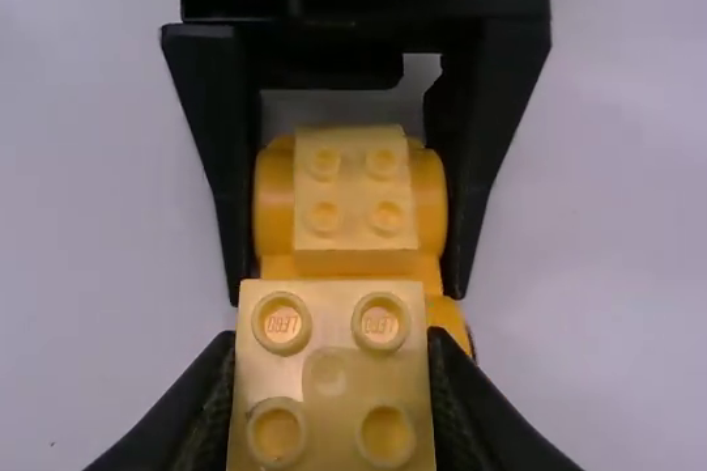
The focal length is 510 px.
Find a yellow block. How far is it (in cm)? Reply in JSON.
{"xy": [331, 382], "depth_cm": 8.4}
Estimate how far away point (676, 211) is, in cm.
18.4
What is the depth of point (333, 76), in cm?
17.6
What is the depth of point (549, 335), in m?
0.160
